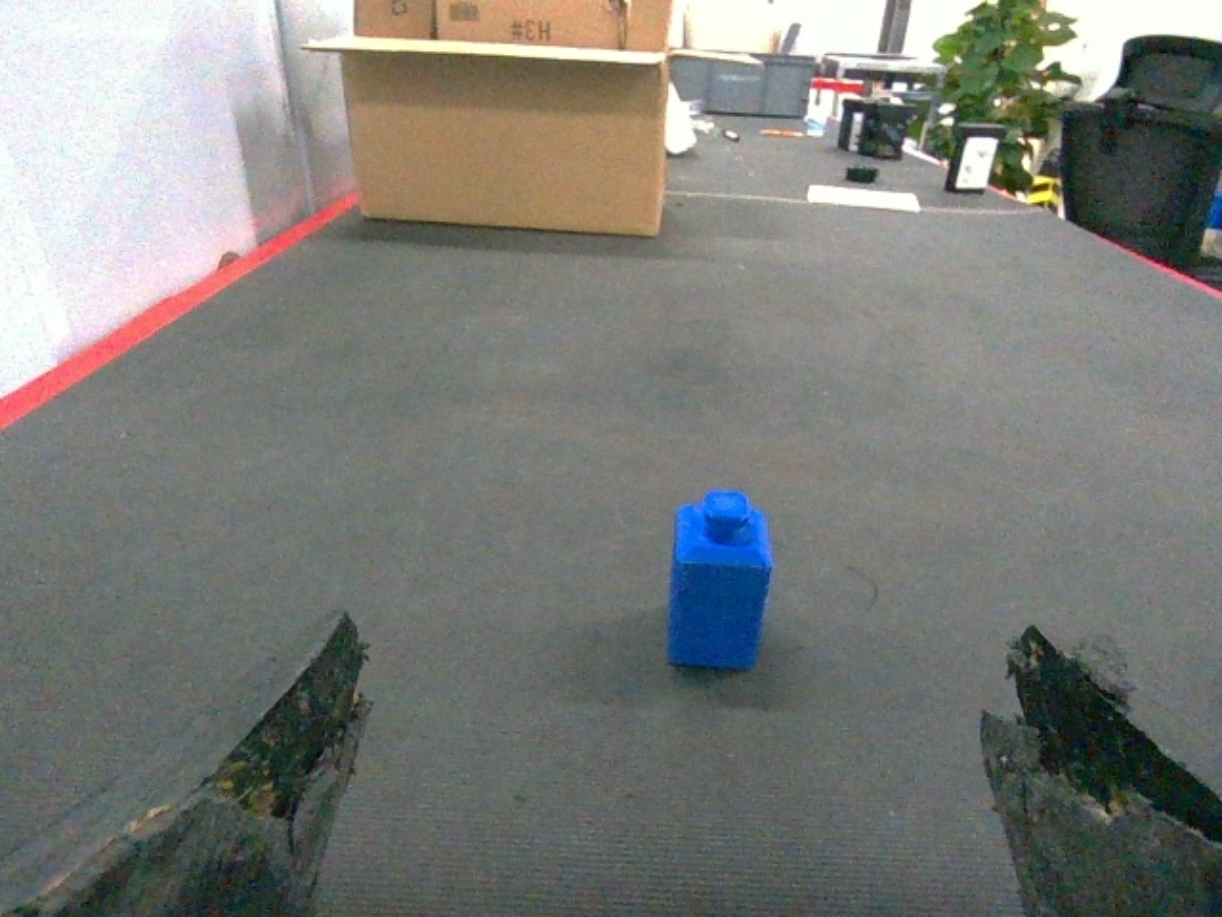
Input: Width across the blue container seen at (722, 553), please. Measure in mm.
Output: 46 mm.
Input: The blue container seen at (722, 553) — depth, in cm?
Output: 36.8 cm.
